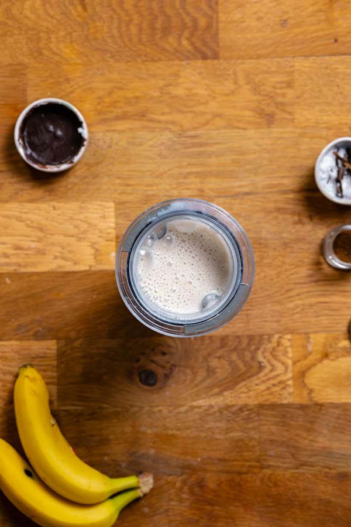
the dark chocolate paste est. width = 58 millimeters.
the white ceramic bowl at pixel (51, 166) aperture needed = 71 millimeters.
the creamy beige liquid width, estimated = 83 millimeters.
the banana milk smoothie at pixel (185, 267) width, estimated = 118 millimeters.
